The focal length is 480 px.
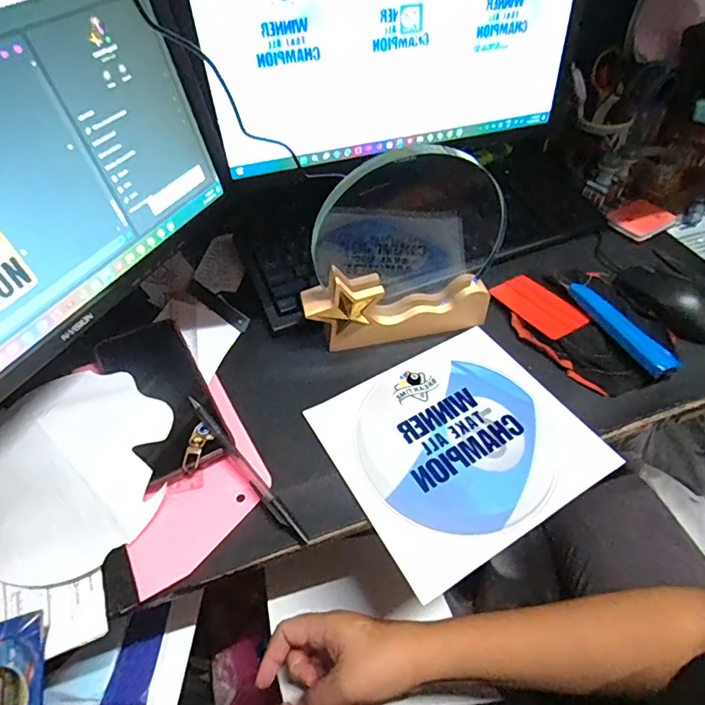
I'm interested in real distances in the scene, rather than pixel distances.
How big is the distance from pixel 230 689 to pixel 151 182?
2.101 feet

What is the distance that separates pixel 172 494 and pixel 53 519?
8.6cm

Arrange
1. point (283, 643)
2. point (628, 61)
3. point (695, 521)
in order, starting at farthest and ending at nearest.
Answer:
point (695, 521), point (628, 61), point (283, 643)

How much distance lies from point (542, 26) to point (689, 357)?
416 millimetres

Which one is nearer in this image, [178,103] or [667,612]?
[667,612]

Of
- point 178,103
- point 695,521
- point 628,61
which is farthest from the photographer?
point 695,521

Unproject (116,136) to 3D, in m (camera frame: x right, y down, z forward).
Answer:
(-0.196, -0.181, 0.396)

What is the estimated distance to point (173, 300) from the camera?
0.54 metres

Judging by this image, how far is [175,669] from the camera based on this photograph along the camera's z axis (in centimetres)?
44.6

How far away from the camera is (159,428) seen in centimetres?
41.2

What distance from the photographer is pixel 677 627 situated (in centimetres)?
34.5

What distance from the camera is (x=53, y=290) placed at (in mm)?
380

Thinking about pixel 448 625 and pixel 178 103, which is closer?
pixel 448 625

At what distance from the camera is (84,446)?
16.08 inches

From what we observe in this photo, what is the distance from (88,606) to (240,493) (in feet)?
0.42

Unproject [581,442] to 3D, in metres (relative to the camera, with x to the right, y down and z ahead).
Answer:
(0.206, 0.080, 0.425)

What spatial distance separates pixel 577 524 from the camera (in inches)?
22.54

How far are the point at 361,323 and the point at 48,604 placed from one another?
1.090ft

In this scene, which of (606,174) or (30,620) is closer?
(30,620)

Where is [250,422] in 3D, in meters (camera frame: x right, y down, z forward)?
(-0.096, 0.066, 0.454)

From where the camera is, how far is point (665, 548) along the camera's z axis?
533 mm

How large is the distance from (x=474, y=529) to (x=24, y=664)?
32.1 centimetres

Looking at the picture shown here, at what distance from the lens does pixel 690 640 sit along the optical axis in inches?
13.35
